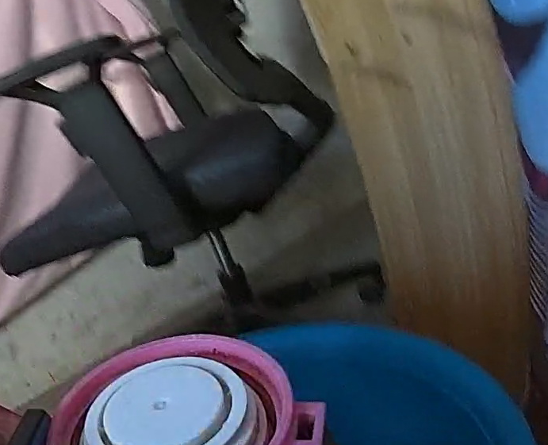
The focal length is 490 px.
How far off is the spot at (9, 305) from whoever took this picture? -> About 104.6 centimetres
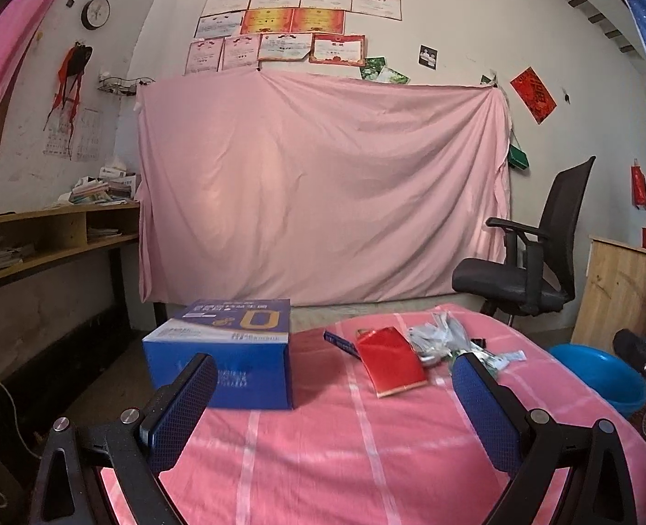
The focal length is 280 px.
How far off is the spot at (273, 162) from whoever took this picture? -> About 121.5 centimetres
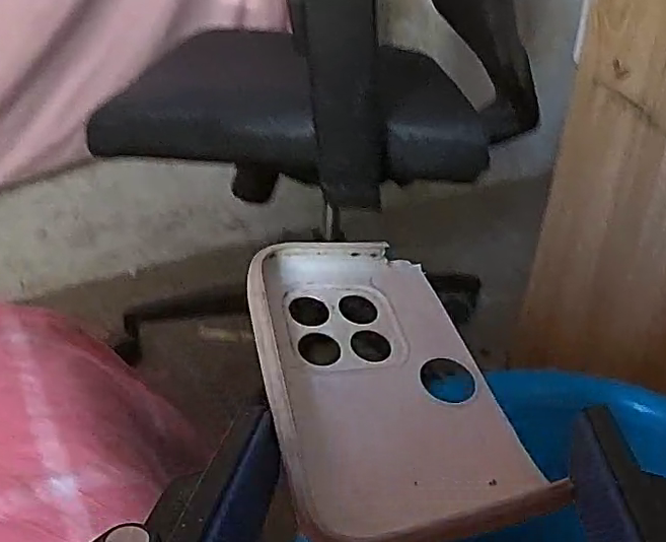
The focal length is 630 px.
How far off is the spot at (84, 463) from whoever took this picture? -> About 21.1 centimetres
